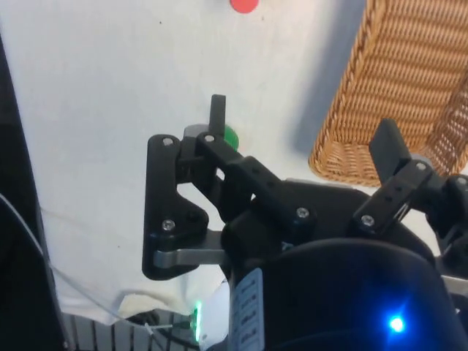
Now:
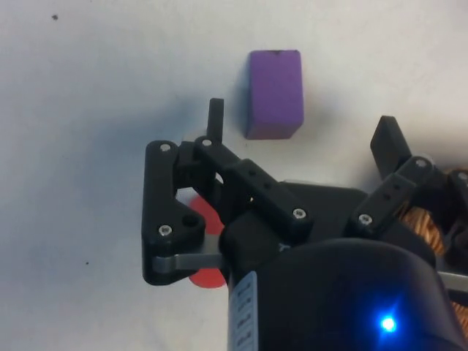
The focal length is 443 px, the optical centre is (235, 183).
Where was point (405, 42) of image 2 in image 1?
out of view
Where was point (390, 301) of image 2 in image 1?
on the gripper
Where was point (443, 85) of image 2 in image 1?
out of view
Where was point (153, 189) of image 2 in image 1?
moved
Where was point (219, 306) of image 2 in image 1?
[250, 76]
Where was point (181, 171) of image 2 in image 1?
moved
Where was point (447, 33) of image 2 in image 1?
out of view
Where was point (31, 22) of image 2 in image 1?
out of view
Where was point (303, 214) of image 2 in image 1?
moved
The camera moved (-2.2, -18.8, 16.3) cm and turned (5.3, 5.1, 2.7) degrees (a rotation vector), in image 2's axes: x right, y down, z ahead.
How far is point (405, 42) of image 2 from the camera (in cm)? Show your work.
Match in image 1: out of view, so can't triangulate
Depth ≈ 25.8 cm
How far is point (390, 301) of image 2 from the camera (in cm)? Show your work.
Match in image 1: it moves with the camera, so can't triangulate
Depth ≈ 10.4 cm
